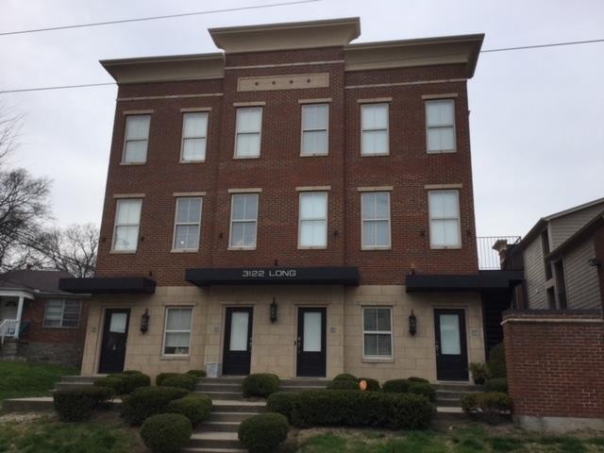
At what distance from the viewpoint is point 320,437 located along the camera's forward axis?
10.4 metres

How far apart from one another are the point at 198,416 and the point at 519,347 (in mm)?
6893

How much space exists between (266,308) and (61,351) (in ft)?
50.9

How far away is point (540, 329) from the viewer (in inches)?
443

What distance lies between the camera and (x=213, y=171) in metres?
18.9

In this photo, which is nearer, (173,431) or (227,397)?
(173,431)

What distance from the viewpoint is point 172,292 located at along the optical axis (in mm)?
17875

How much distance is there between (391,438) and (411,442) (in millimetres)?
462

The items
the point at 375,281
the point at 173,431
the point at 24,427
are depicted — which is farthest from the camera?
the point at 375,281

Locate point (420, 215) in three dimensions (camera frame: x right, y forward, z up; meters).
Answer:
(3.84, 17.28, 0.35)

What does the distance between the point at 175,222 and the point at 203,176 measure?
1.91 meters

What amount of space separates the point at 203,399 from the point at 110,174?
1082 centimetres

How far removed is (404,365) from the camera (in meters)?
16.0

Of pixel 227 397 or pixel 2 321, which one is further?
pixel 2 321

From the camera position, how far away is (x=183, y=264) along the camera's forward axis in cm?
1809

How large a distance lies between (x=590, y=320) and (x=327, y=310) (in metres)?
7.65

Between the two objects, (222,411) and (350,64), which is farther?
(350,64)

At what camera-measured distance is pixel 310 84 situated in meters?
18.8

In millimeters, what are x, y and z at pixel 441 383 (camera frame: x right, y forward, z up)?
(4007, 15344, -4523)

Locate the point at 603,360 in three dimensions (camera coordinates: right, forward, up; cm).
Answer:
(615, 1087, -272)

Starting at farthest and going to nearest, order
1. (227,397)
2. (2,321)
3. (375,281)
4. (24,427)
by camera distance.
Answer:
(2,321) → (375,281) → (227,397) → (24,427)

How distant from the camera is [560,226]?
22.8 m

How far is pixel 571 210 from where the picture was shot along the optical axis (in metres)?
22.7
